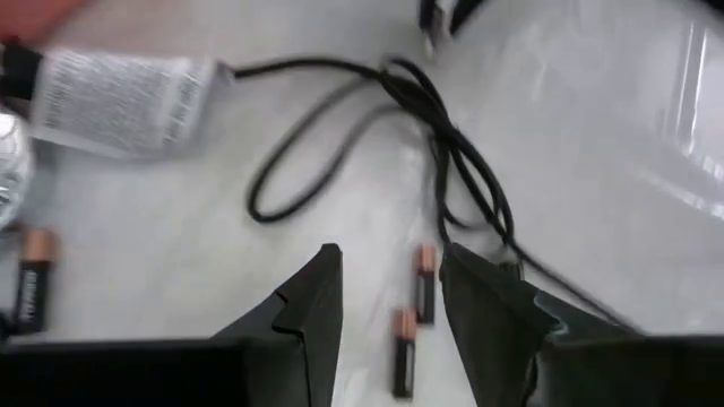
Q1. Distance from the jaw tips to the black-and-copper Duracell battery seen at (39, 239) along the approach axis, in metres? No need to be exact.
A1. 0.05 m

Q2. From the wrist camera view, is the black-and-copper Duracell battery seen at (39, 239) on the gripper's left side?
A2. yes

